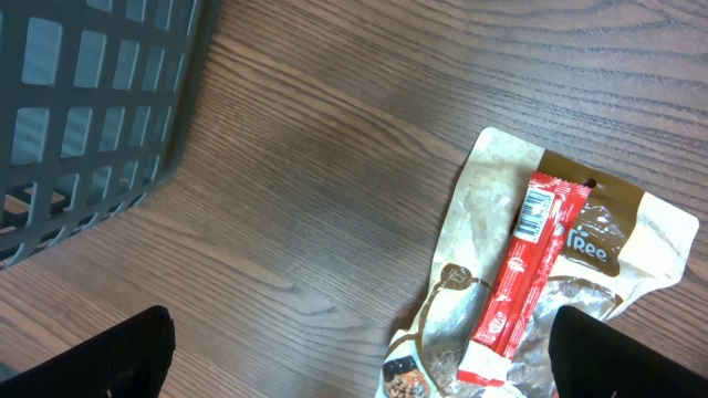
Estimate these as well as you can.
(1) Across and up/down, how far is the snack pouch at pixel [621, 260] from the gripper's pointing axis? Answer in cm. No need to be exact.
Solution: Right: 17 centimeters, down: 6 centimeters
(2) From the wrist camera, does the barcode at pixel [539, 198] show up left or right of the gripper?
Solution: Right
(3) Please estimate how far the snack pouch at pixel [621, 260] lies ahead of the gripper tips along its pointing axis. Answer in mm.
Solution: 119 millimeters
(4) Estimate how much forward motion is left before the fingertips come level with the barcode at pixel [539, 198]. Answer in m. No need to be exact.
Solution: 0.13 meters
